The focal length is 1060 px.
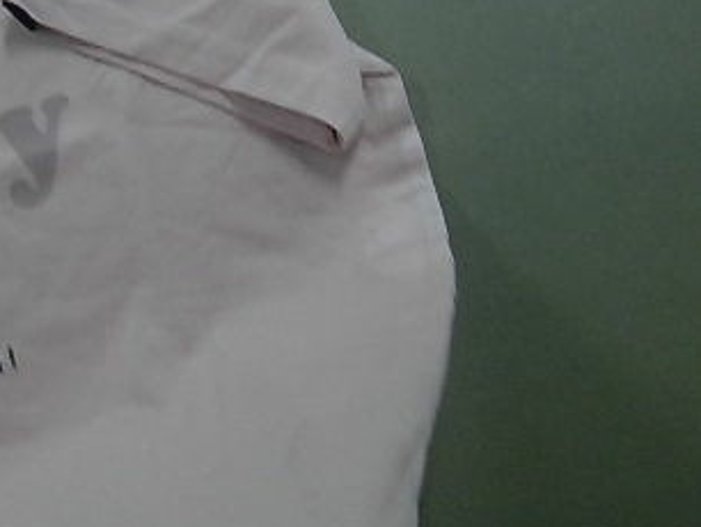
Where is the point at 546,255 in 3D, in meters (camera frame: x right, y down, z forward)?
(0.078, -0.004, 0.438)

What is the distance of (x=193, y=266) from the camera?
0.439 m

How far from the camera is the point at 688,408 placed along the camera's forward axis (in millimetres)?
430

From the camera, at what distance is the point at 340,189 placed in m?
0.443

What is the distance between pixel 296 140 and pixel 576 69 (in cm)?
11.8

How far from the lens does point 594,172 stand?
0.442m

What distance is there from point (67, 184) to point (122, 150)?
28 mm

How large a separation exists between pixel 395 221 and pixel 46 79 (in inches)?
6.46

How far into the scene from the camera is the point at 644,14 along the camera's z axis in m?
0.450

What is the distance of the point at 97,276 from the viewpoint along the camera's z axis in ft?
1.440

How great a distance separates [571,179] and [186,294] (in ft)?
0.536

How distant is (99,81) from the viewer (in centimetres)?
45.0

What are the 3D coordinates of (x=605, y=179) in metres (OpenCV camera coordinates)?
(0.102, -0.034, 0.441)

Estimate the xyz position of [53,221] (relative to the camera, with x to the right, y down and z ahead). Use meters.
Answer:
(-0.127, -0.018, 0.442)

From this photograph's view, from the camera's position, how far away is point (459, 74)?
44.8 centimetres

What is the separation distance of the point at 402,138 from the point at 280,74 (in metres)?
0.058

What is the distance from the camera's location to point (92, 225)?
442mm

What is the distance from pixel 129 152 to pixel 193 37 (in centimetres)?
5.7
